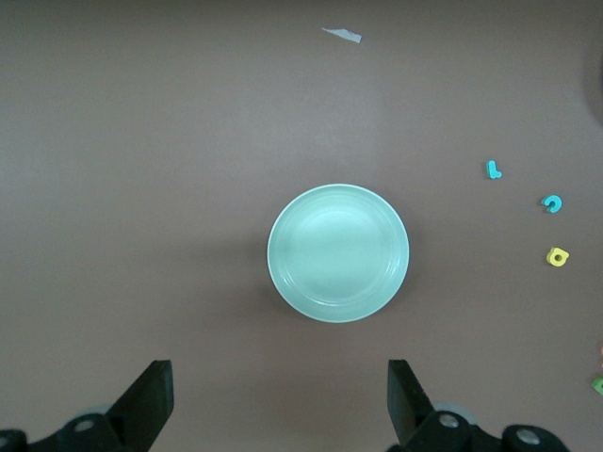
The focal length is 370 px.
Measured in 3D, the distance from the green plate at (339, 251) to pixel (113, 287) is 34.2 centimeters.
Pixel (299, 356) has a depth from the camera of 55.9 centimeters.
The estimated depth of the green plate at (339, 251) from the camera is 53.1 centimeters.
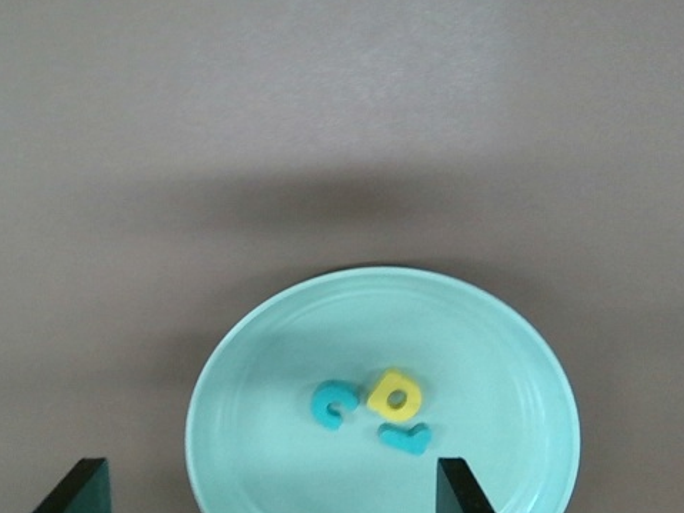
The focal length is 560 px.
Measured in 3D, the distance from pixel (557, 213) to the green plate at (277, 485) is 20.8 centimeters.
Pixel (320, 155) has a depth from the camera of 27.5 centimeters.
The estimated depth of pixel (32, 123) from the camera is 26.9 centimeters.
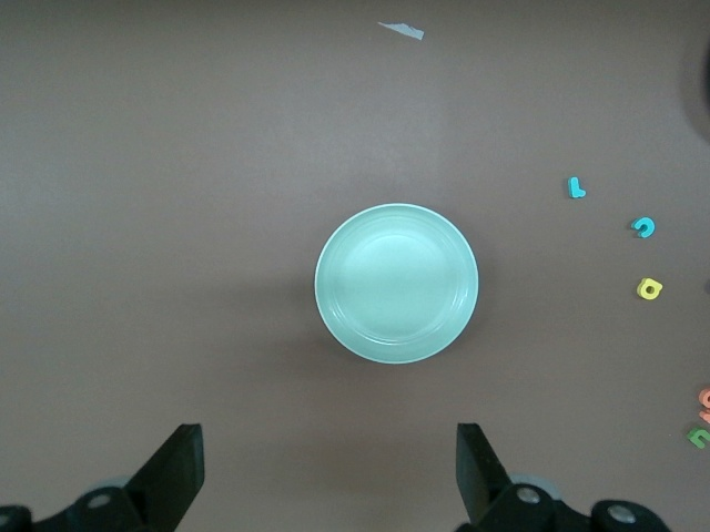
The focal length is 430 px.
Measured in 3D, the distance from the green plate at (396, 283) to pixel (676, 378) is 39.8 centimeters.
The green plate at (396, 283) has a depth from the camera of 54.2 centimeters.
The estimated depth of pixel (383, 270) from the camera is 54.0 centimeters.
